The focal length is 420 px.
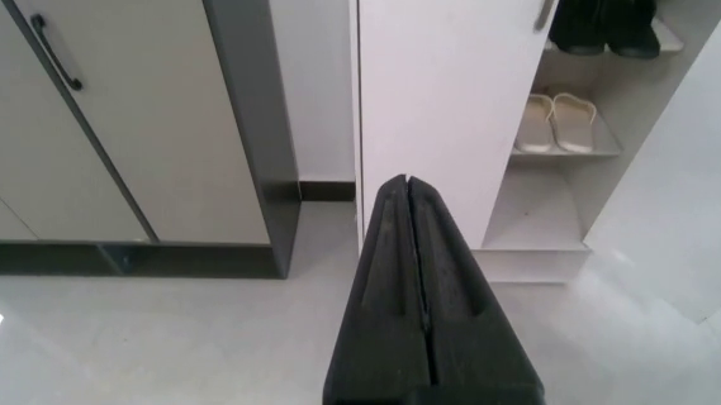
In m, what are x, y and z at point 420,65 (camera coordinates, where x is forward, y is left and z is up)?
(0.562, -0.079, 0.185)

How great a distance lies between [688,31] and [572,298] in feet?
1.902

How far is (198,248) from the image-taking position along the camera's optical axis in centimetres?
97.0

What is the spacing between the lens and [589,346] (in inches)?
33.45

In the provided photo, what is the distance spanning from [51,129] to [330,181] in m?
0.593

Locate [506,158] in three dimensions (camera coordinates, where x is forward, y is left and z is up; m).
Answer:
(0.673, -0.236, 0.071)

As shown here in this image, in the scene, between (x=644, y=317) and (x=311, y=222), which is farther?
(x=311, y=222)

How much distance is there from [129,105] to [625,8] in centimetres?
76.4

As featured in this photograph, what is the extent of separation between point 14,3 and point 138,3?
157 mm

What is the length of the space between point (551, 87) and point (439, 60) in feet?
1.353

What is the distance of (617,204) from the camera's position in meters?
0.739

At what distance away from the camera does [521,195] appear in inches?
37.35

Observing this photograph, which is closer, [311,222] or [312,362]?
[312,362]

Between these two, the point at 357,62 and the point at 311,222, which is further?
the point at 311,222

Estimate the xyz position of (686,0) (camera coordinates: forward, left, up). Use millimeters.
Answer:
(583, -465, 289)

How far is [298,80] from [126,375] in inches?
27.44

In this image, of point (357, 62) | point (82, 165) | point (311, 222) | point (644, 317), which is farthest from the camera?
point (311, 222)

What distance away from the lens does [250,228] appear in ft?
2.727

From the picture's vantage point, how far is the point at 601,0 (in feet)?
2.103

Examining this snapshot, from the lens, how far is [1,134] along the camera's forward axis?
0.690 meters

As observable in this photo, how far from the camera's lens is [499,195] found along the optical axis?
95.1 cm

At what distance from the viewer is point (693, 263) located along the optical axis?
2.238 feet

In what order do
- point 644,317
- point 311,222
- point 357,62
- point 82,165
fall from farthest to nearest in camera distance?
point 311,222 > point 644,317 > point 82,165 > point 357,62
